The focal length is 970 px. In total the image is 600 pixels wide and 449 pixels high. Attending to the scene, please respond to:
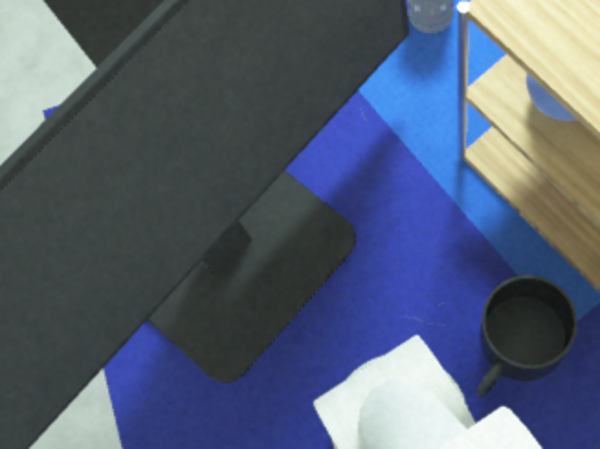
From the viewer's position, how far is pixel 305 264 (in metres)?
1.042

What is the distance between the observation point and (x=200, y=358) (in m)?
1.030

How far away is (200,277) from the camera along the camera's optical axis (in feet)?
3.463

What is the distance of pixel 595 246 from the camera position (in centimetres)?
99.6

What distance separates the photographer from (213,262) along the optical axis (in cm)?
101.4

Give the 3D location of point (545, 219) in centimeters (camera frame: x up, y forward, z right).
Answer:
(0.6, 101.3, 26.0)

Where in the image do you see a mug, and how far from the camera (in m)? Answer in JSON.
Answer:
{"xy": [525, 330], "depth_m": 0.991}

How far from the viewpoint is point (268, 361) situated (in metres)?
1.027

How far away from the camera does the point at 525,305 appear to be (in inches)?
39.30

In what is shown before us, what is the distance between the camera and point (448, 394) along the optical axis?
0.842m

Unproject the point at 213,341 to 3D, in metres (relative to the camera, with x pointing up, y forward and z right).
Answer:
(-0.123, 1.033, -0.090)

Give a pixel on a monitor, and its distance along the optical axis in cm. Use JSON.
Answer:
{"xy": [138, 193], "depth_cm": 76.6}
